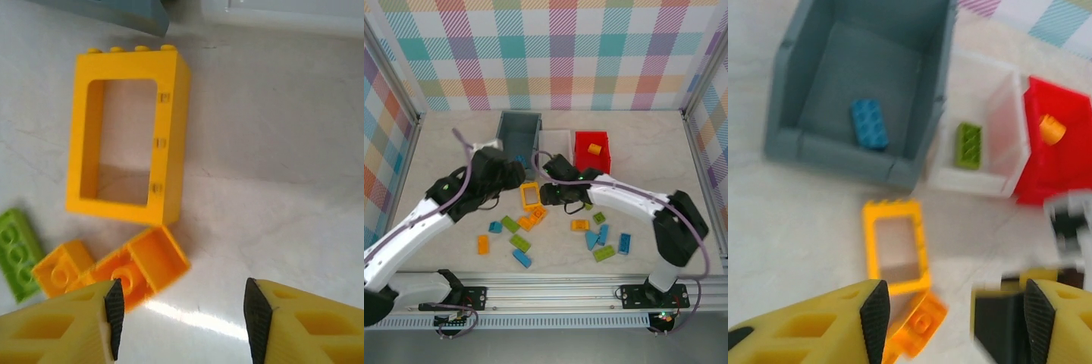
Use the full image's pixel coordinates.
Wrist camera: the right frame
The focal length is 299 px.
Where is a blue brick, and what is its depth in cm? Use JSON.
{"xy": [870, 123], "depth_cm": 36.2}
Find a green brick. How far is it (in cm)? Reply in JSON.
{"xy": [969, 145], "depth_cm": 41.5}
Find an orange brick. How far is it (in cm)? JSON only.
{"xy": [1051, 129], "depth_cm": 47.8}
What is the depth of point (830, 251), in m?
0.318
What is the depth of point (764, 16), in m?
0.376
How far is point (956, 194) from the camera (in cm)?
40.4
